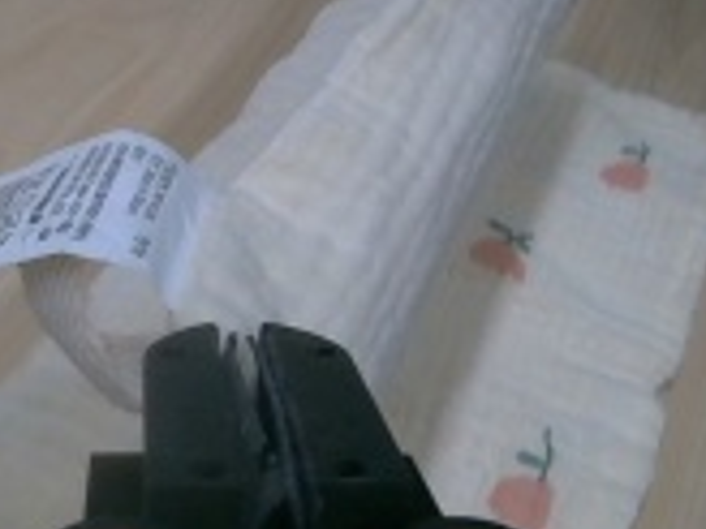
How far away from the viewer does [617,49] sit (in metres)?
0.39

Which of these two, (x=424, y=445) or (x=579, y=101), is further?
(x=579, y=101)

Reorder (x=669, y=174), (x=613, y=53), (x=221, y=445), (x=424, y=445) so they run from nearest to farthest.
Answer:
(x=221, y=445), (x=424, y=445), (x=669, y=174), (x=613, y=53)

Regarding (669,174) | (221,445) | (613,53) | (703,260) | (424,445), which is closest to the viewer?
(221,445)

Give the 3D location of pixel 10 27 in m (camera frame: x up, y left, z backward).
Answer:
(0.079, 0.113, -0.300)

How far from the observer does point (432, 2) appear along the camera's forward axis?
0.20 meters

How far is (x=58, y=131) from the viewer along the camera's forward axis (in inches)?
10.69

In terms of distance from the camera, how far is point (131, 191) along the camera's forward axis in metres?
0.10

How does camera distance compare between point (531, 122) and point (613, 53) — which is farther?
point (613, 53)

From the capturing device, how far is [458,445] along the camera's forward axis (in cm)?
23.3

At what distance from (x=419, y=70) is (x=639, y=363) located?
0.398 feet

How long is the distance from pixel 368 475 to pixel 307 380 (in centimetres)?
1.7

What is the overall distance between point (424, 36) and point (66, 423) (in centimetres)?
11.2

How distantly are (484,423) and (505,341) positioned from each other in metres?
0.03

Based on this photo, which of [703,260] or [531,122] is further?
[531,122]

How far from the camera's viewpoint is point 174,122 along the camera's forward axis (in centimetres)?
28.8

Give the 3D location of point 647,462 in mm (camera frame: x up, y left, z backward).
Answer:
(-50, -71, -248)

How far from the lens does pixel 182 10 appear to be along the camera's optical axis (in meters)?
0.34

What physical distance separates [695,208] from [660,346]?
0.229 feet

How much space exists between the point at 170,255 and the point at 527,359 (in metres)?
0.17

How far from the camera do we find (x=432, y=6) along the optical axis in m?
0.20

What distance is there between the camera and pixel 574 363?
0.27 metres

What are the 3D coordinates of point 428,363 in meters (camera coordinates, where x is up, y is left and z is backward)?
(-0.026, -0.018, -0.249)
